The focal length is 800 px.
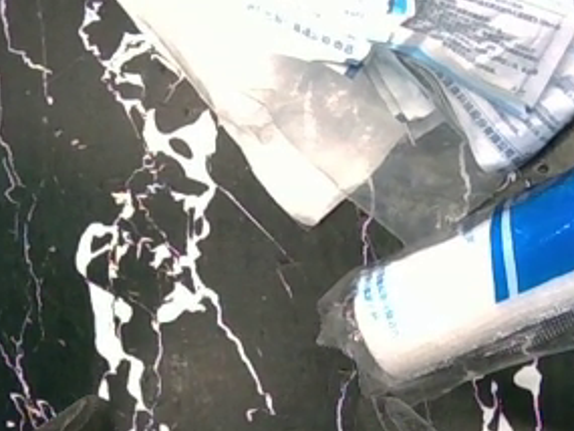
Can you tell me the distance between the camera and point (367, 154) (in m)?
0.216

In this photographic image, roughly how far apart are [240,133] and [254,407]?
0.085 meters

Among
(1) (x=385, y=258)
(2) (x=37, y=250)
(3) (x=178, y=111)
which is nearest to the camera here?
(1) (x=385, y=258)

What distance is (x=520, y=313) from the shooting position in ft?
0.595

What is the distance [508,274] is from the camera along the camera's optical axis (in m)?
0.181

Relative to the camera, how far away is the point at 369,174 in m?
0.218

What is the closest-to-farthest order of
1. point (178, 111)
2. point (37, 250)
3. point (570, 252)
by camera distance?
1. point (570, 252)
2. point (178, 111)
3. point (37, 250)

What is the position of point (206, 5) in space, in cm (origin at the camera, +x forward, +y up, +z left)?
(19.8, 5.0, 1.9)

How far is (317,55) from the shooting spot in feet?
0.631

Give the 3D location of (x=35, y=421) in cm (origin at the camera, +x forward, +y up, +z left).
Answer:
(28.9, -7.7, 9.5)

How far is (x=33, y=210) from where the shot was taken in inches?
11.15

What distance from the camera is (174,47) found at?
0.228 m

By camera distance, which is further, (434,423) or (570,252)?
(434,423)

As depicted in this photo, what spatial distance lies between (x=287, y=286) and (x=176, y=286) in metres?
0.040

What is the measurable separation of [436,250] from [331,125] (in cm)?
4.6

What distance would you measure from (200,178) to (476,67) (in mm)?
99

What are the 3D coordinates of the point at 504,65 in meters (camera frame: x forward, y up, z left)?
(0.185, 0.033, -0.049)

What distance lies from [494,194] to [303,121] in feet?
0.179

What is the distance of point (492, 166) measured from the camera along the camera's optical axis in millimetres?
202

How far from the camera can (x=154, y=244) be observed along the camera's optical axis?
26.1 cm

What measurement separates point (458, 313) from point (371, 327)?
0.073ft

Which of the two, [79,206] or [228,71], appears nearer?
[228,71]

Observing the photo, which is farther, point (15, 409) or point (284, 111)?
point (15, 409)
